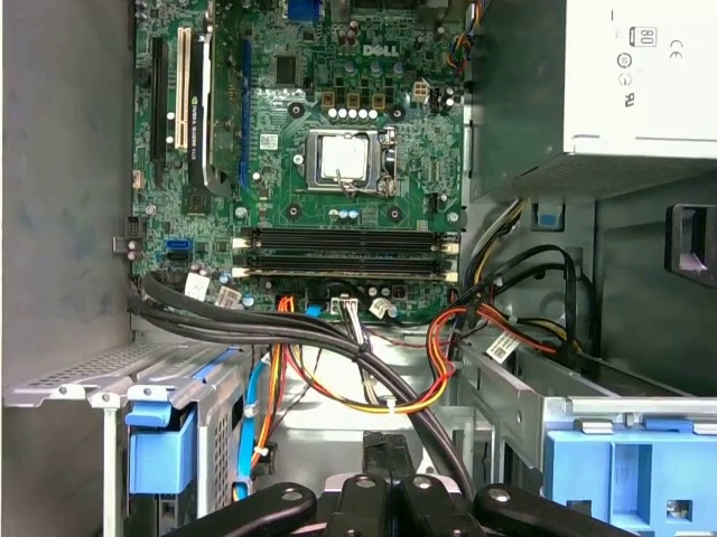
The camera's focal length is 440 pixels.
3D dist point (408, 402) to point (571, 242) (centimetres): 19.3
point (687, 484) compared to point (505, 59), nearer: point (687, 484)
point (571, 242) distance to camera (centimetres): 34.3
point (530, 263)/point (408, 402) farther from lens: point (530, 263)
